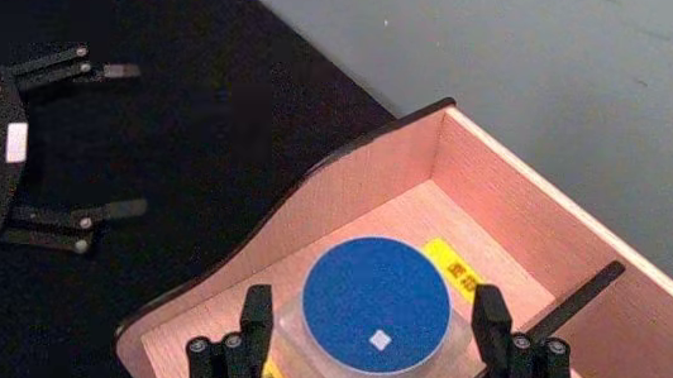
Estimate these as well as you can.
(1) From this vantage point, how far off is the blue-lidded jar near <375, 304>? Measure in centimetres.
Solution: About 17.3 cm from the camera.
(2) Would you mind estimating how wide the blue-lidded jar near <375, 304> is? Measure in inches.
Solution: I'd put it at 1.9 in.
